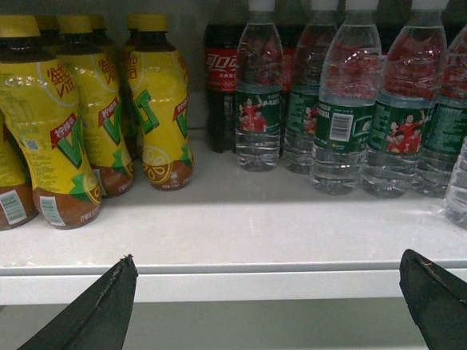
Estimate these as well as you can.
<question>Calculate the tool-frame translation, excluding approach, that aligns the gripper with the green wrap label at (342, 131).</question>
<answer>11.3 cm to the right, then 4.8 cm down</answer>
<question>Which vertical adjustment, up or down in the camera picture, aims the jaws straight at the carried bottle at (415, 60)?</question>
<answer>up</answer>
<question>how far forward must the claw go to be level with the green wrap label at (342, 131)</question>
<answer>27.9 cm</answer>
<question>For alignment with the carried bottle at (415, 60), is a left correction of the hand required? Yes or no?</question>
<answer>no</answer>
